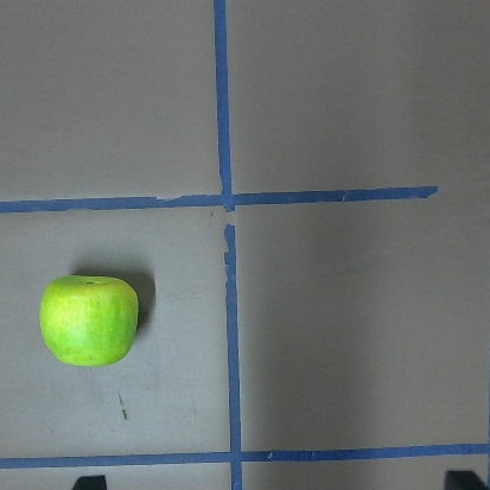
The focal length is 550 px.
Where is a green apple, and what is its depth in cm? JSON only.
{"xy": [88, 313], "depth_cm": 42.1}
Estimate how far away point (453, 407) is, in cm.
50.8
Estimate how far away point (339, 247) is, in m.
0.490
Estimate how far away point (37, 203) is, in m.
0.486
